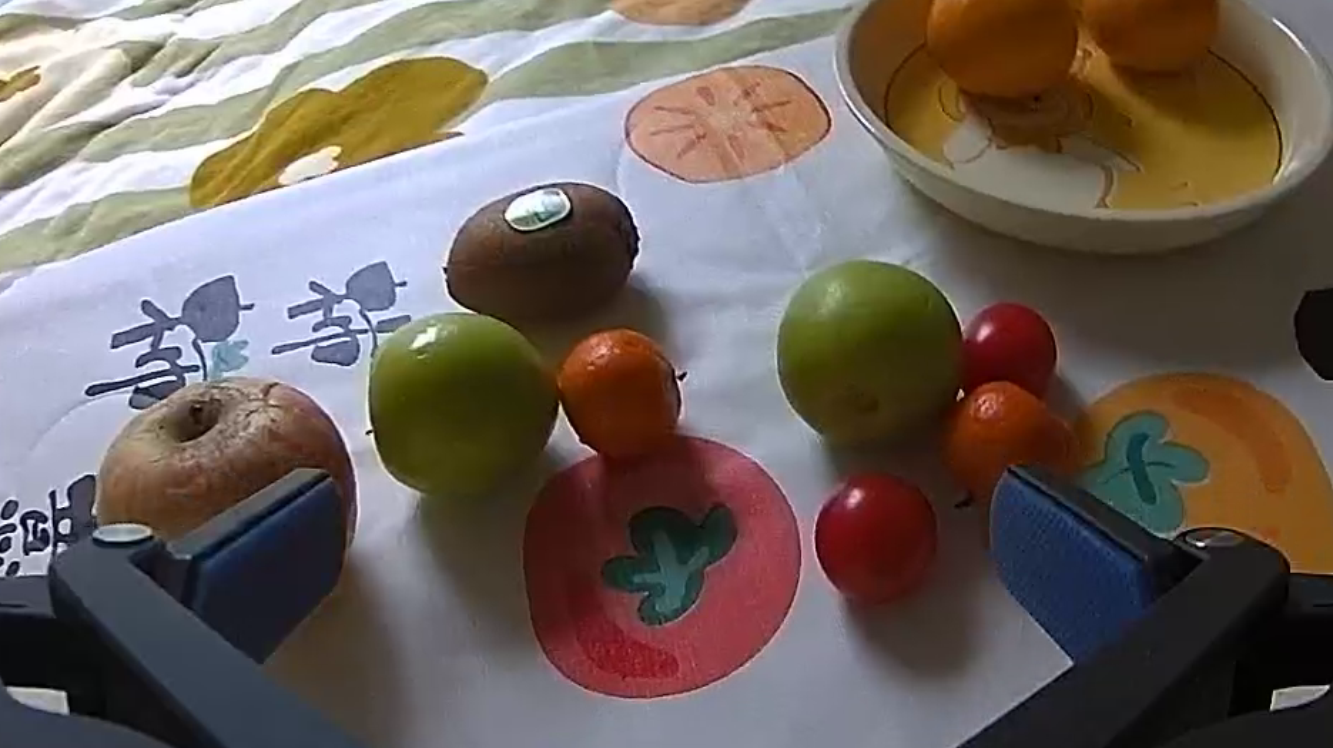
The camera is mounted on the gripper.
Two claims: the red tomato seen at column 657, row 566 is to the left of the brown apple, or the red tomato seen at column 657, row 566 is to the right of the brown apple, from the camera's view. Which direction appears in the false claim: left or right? left
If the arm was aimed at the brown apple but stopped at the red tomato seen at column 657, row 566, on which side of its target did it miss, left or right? right
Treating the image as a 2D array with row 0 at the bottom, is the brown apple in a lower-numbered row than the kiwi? yes
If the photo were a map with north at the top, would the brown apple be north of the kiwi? no
